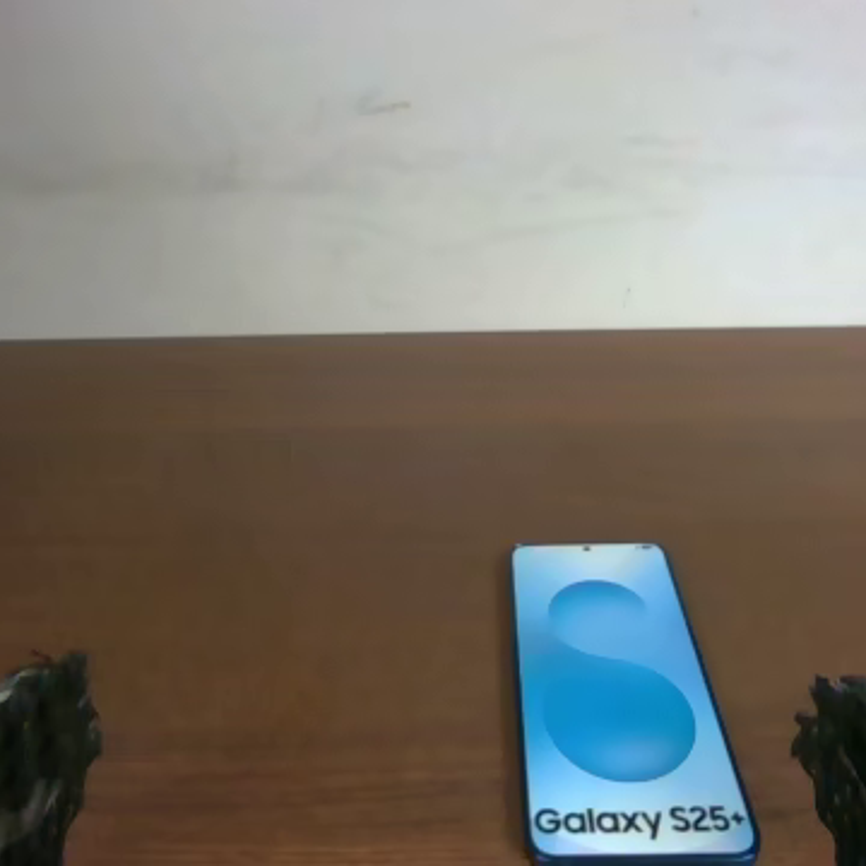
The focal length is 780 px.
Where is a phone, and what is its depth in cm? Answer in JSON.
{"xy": [636, 792], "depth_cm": 26.8}
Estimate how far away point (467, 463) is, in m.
0.464
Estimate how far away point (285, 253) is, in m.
0.599
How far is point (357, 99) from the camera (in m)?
0.545
